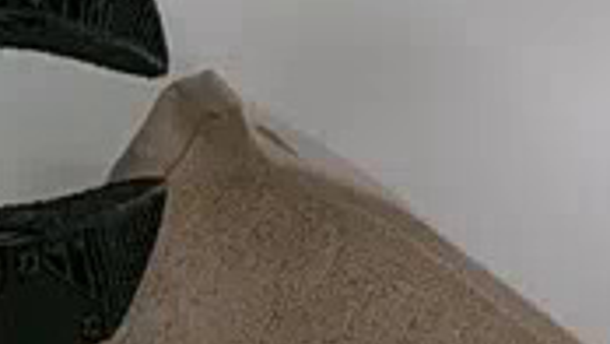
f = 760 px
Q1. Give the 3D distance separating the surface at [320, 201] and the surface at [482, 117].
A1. 7.8 centimetres or so.

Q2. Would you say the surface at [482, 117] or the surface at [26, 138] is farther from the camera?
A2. Looks like the surface at [482, 117].

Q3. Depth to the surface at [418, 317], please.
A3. 26.3 centimetres, roughly.

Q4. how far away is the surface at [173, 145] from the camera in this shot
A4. 24.9 centimetres, roughly.

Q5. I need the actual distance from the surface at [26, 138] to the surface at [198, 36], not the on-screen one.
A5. Roughly 6.3 centimetres in a straight line.

